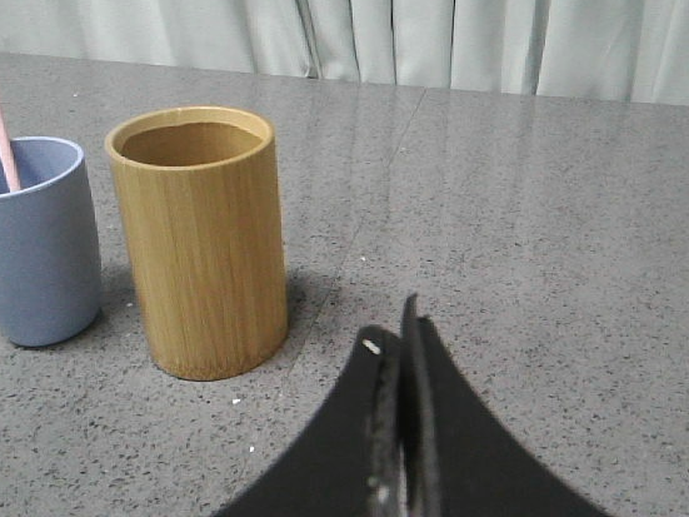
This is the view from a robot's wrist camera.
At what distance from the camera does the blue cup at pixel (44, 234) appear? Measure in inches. about 12.8 inches
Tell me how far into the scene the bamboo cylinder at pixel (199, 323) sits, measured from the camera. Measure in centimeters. about 32.0 centimeters
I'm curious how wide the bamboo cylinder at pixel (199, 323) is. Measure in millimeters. about 76 millimeters
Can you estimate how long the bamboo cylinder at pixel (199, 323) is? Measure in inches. about 5.9 inches
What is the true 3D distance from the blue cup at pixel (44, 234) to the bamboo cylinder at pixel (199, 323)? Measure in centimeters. about 9.5 centimeters
